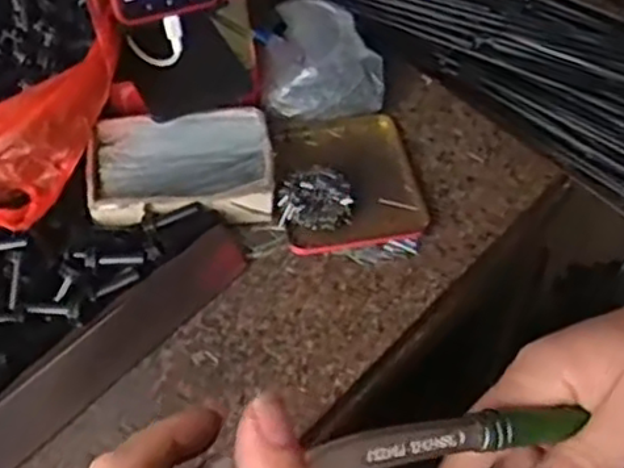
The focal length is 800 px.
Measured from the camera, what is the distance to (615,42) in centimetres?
60.6

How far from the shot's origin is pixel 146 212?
539 mm

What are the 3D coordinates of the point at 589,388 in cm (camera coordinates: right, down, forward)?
(9.6, 5.3, 28.0)

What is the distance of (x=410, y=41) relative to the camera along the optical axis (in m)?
0.636

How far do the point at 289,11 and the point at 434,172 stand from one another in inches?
6.99

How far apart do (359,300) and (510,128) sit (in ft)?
0.646

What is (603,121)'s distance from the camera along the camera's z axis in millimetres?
589

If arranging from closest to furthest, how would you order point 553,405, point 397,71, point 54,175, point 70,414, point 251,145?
point 553,405, point 70,414, point 54,175, point 251,145, point 397,71

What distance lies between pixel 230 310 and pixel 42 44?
22.6cm

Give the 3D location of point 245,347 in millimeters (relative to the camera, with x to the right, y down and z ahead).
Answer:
(-43, 73, 512)

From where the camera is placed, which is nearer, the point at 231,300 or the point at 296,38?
the point at 231,300

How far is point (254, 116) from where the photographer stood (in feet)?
1.942

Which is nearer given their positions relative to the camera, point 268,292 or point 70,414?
point 70,414

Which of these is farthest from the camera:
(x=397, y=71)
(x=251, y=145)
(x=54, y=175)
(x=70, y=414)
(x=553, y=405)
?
(x=397, y=71)

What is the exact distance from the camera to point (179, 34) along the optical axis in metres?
0.559

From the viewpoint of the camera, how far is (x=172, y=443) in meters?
0.236

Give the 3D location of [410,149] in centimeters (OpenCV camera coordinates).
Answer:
(7.6, -6.6, 61.8)

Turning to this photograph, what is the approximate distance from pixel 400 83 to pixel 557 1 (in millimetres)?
138

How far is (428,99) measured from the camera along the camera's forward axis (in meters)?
0.649

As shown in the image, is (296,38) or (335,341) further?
(296,38)

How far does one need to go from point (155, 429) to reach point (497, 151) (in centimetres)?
44.0

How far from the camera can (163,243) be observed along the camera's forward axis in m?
0.534

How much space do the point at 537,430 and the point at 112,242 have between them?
0.328 meters
